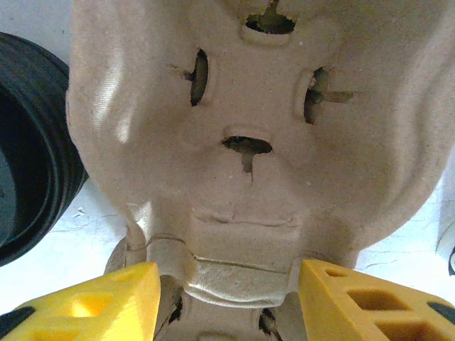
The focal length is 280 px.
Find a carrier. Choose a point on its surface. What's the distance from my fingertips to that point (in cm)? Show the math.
Where the fingertips would meet: at (228, 276), depth: about 9.3 cm
Carrier: at (242, 106), depth: about 11.6 cm
Forward = object depth - fingertip depth = 11.6 - 9.3 = 2.3 cm
Right of the fingertips: about 0.6 cm
Down from the fingertips: about -6.2 cm
Total distance = sqrt(forward^2 + right^2 + down^2) = sqrt(2.3^2 + 0.6^2 + (-6.2)^2) = 6.6 cm
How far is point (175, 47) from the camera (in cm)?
8.8
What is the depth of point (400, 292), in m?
0.07
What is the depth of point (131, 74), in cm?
7.3
